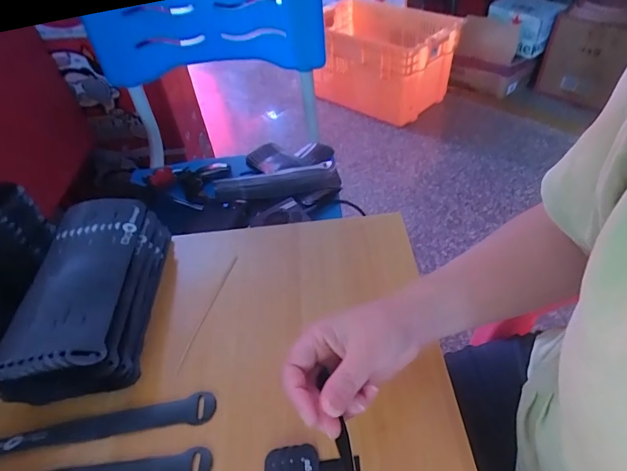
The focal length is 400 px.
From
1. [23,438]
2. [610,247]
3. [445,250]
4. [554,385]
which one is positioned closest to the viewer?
[610,247]

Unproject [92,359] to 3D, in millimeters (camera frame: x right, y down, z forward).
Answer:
(-176, 99, 341)

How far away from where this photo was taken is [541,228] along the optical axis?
1.219ft

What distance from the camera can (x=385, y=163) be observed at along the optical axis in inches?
63.26

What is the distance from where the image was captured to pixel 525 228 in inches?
14.76

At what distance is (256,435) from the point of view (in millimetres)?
340

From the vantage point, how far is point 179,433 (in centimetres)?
34.4

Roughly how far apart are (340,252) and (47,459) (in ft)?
1.200

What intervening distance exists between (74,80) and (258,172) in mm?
901

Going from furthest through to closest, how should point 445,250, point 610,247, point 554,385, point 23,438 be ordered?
point 445,250 → point 23,438 → point 554,385 → point 610,247

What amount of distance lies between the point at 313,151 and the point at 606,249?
0.627 metres

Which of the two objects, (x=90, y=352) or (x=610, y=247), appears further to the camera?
(x=90, y=352)

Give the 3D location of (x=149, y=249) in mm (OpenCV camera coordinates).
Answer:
(-186, 16, 480)

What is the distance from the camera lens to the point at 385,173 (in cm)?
150.9

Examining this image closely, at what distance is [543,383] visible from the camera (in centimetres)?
33.4

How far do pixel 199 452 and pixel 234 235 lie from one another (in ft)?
0.841

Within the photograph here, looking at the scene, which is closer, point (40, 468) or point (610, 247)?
point (610, 247)

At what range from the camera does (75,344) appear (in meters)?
0.350

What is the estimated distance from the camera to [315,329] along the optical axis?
0.947ft

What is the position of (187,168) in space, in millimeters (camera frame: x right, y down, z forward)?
(-254, -137, 847)

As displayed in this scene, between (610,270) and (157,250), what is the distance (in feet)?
1.479

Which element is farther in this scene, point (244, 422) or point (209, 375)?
point (209, 375)

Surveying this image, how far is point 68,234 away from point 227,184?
0.298 metres
